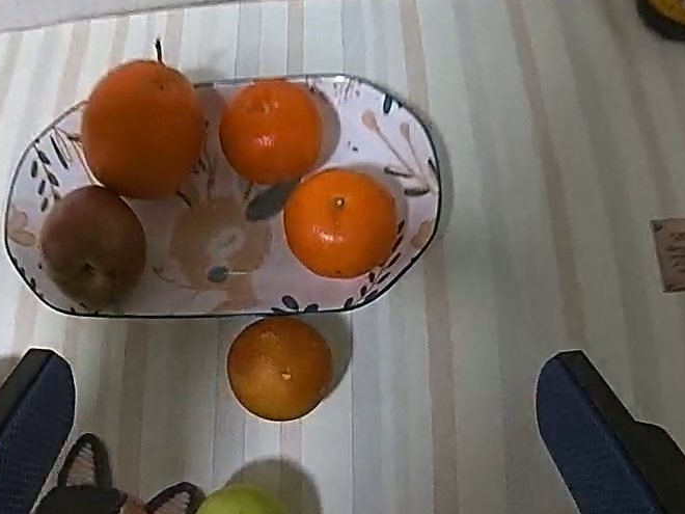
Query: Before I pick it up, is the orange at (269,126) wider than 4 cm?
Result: yes
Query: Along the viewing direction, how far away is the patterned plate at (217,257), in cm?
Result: 38.8 cm
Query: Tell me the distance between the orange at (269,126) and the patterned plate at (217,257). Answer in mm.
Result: 86 mm
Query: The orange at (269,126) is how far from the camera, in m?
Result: 0.370 m
